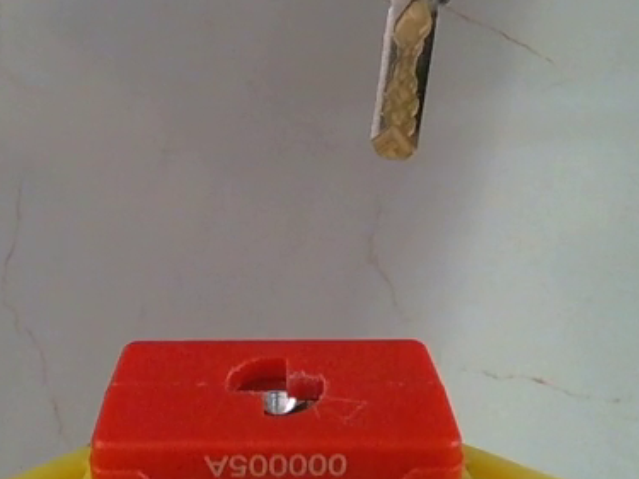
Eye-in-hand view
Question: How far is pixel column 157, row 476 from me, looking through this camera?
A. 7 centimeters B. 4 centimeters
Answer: A

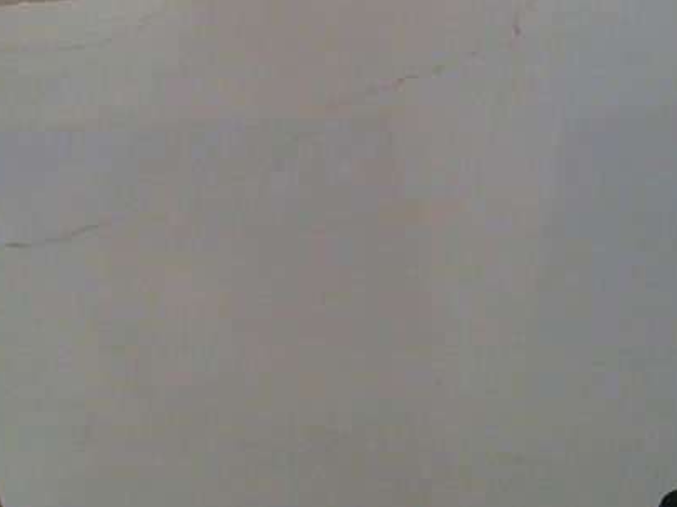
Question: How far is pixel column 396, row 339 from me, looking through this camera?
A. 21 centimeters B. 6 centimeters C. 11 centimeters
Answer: A

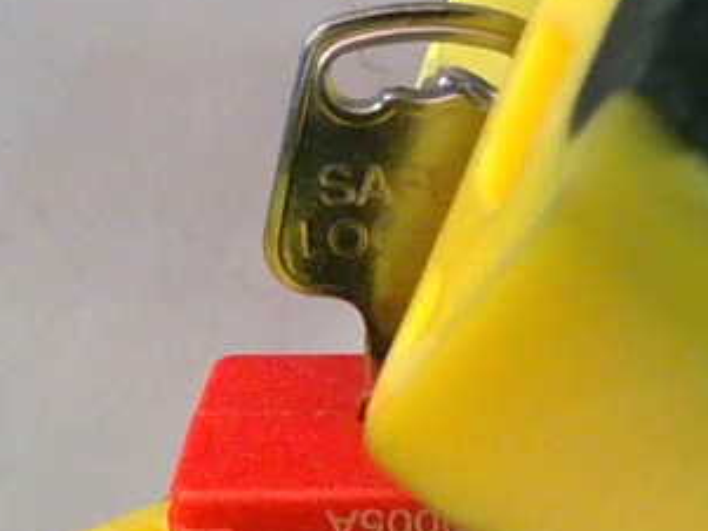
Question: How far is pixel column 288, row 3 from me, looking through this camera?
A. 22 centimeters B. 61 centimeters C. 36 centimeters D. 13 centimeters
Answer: C

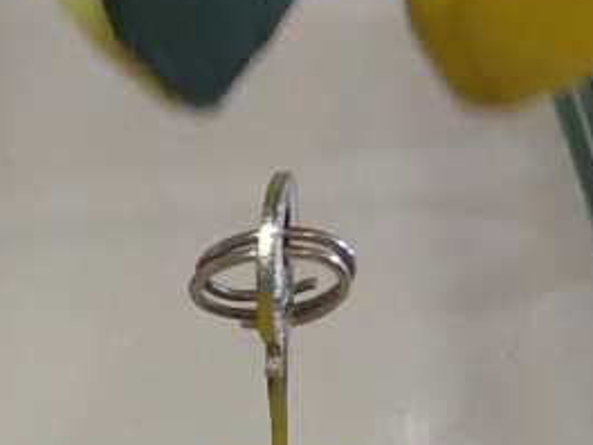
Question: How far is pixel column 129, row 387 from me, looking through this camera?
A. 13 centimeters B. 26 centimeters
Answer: B

